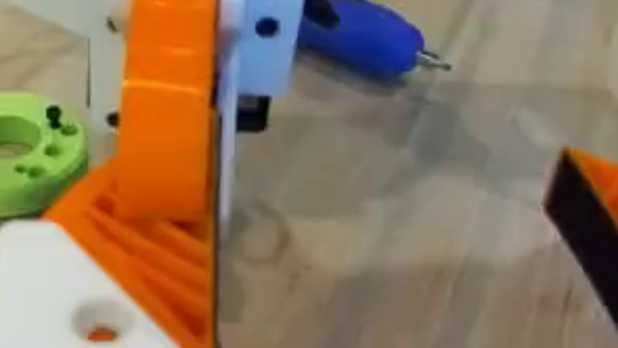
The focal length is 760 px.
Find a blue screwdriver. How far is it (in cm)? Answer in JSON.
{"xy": [361, 32], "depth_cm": 51.3}
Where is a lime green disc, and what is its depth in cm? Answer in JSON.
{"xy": [3, 147], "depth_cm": 43.3}
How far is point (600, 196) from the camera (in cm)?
15.6
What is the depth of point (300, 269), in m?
0.385
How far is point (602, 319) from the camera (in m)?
0.377
